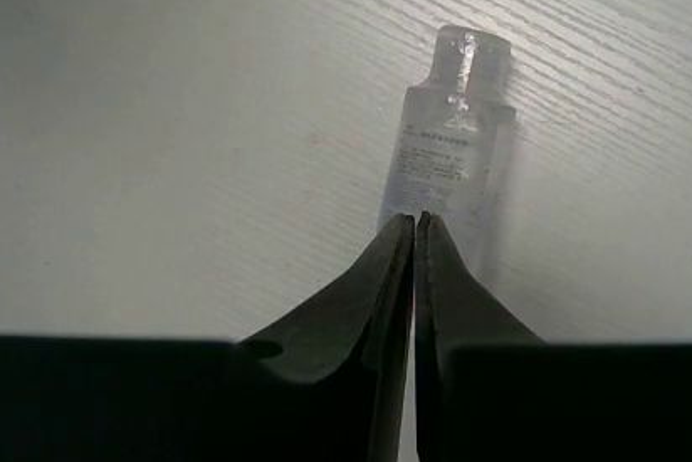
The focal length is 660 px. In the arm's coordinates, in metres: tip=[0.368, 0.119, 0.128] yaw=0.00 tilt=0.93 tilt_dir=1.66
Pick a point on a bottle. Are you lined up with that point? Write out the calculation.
Bottle: pixel (456, 130)
Spot straight below the gripper: (454, 214)
Offset right in the image ≈ 0.000 m
Offset up in the image ≈ 0.029 m
Image right, in the arm's axes = (cos(yaw), sin(yaw)) = (cos(0.00), sin(0.00)) = (1.000, 0.000)
Image up, in the arm's axes = (-sin(yaw), cos(yaw)) = (0.000, 1.000)
Move = offset right · image right + offset up · image up = 0.000 · (1.000, 0.000) + 0.029 · (0.000, 1.000) = (0.000, 0.029) m
New position = tip + move = (0.368, 0.119) + (0.000, 0.029) = (0.368, 0.148) m
Distance to move = √(0.000² + 0.029²) = 0.029 m
Lined up (within 0.02 m)? 0.029 ≥ 0.02, so no
